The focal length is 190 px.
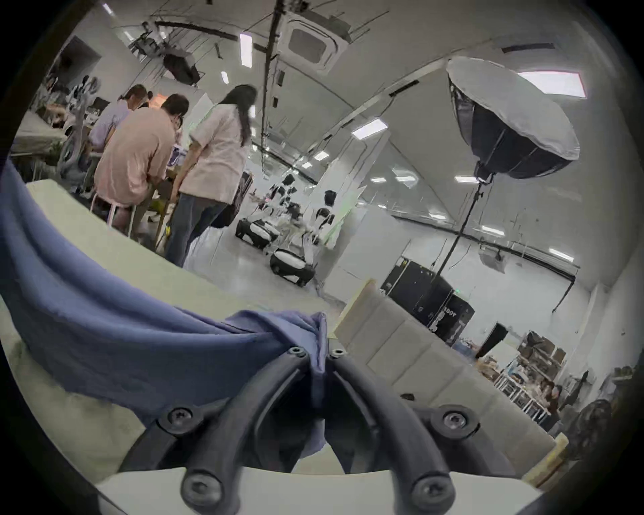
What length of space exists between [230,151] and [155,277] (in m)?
0.75

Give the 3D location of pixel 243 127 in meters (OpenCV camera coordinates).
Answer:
(-0.446, -0.741, 0.858)

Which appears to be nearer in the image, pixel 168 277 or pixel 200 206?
pixel 168 277

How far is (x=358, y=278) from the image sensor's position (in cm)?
306.9

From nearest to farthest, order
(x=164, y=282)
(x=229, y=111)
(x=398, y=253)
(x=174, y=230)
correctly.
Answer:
(x=164, y=282) → (x=229, y=111) → (x=174, y=230) → (x=398, y=253)

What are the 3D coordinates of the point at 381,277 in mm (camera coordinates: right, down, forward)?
(1012, 330, 3111)

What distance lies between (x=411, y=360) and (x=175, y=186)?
1.41 metres

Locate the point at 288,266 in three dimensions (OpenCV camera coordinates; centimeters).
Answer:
(-50.1, 12.2, 281.2)

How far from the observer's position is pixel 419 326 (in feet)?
2.15

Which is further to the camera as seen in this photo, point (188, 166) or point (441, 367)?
point (188, 166)

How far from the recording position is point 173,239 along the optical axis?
94.0cm

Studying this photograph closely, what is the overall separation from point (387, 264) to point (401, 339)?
2544 millimetres

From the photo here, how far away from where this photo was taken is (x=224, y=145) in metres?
0.84

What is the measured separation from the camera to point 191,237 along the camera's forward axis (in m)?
1.05

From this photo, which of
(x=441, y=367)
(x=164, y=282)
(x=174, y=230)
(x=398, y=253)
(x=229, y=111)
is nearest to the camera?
(x=441, y=367)

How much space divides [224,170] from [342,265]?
2.35 m

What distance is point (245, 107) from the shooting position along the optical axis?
821 millimetres

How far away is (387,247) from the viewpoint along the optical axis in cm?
302.8

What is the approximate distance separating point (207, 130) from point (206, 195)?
37.2cm

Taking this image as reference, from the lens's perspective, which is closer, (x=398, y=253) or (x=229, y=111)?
(x=229, y=111)

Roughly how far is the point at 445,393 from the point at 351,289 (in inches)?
105.89

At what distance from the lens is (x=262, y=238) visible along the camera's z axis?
3358mm

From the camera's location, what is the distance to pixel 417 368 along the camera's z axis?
1.768 ft
